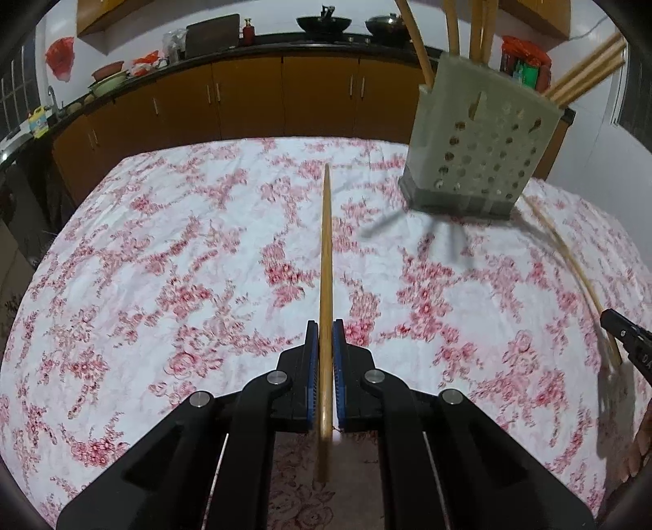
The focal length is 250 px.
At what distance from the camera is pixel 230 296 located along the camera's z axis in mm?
150

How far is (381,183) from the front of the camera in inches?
9.40

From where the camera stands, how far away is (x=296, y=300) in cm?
15.1

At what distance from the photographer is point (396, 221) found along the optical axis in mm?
203

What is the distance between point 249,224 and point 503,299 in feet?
0.680

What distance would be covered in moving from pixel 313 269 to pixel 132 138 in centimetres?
178.8

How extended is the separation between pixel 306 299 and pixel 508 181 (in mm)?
214

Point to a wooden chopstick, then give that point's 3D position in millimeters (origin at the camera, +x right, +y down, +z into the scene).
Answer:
(326,261), at (1, -2, 154)

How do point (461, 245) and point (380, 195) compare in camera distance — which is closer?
point (461, 245)

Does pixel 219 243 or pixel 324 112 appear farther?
pixel 324 112

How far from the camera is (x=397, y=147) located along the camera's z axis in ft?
0.987

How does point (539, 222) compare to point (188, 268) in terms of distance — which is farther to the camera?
point (539, 222)

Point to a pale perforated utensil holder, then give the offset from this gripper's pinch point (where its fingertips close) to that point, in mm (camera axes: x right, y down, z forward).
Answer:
[476,150], offset (124, -128, 32)

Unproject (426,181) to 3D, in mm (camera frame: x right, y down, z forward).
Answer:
(86, -71, 193)

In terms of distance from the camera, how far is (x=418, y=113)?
0.178 meters

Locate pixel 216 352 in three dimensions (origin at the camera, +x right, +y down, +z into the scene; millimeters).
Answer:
(-61, 49, 126)

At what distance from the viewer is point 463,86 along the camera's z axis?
0.120 m

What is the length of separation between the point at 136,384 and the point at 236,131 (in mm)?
1423

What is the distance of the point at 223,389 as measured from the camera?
0.370 ft
